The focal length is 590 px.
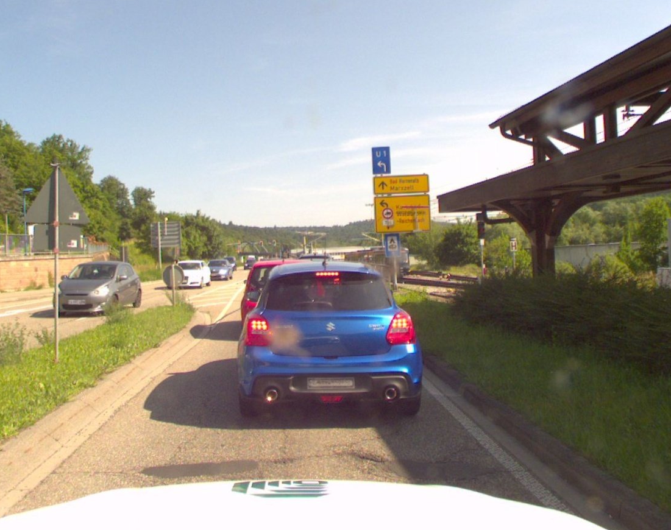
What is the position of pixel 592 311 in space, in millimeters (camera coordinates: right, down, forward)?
(3238, 586, 8079)

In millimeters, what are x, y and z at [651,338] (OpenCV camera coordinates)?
(3284, 763, 6696)

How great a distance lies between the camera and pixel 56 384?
5991mm

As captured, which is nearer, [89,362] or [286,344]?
[286,344]

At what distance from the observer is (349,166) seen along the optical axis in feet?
64.1

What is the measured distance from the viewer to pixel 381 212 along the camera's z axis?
19.5 m

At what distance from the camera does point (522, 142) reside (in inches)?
526

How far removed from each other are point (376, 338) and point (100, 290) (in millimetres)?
12155

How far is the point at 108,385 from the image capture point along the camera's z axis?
21.3 feet

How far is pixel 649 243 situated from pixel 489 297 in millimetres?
62885

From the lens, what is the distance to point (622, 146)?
26.8 ft

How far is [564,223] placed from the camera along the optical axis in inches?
534

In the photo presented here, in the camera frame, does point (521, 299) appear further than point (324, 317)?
Yes

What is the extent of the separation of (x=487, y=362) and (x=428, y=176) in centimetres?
1312

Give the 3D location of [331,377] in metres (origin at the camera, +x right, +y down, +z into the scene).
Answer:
(-0.07, 0.99, 5.34)

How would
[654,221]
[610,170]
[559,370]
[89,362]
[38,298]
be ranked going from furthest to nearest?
1. [654,221]
2. [38,298]
3. [610,170]
4. [89,362]
5. [559,370]

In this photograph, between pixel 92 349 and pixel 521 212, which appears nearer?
pixel 92 349

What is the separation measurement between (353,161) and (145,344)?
11784 millimetres

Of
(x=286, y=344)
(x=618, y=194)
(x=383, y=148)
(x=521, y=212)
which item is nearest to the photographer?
(x=286, y=344)

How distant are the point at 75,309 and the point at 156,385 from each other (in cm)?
972

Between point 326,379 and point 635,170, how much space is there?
20.5 ft

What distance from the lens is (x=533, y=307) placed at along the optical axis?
358 inches

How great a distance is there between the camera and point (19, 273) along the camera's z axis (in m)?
26.3
